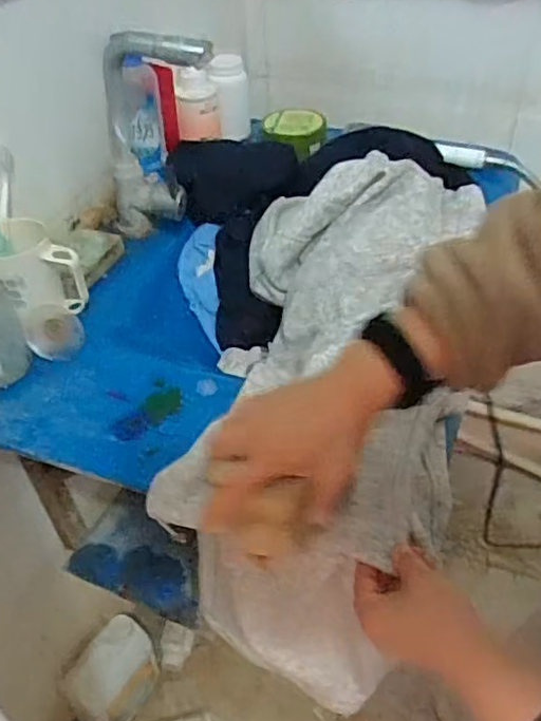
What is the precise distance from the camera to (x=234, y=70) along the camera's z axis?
100.2 centimetres

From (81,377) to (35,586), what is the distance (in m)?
0.45

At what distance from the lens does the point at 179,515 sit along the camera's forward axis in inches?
20.81

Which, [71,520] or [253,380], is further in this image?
[71,520]

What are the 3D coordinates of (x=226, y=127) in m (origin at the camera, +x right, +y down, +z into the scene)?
(-0.068, -0.352, 1.015)

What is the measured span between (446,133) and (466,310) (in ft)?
2.52

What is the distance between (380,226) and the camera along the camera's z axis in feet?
2.49

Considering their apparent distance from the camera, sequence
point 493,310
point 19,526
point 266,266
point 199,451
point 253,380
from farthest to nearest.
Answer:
point 19,526 > point 266,266 > point 253,380 > point 199,451 > point 493,310

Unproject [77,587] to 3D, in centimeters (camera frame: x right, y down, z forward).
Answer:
(-30.6, 36.2, 99.1)

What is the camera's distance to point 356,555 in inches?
19.56

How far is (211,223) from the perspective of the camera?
0.90 m

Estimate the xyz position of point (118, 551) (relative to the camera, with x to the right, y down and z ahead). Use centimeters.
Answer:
(-22.4, 28.5, 92.8)

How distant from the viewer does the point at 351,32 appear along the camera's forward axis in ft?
3.51

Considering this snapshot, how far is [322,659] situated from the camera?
0.62m

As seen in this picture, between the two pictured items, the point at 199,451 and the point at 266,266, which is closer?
the point at 199,451

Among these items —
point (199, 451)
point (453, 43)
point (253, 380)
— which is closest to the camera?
point (199, 451)

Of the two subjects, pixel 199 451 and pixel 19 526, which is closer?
pixel 199 451

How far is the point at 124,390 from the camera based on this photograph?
2.175ft

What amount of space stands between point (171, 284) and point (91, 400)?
0.26 metres

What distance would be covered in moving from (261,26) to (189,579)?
2.801 feet

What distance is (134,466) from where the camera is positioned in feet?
1.95

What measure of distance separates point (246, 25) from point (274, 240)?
47.7 centimetres

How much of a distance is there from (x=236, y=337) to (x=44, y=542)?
42.0 cm
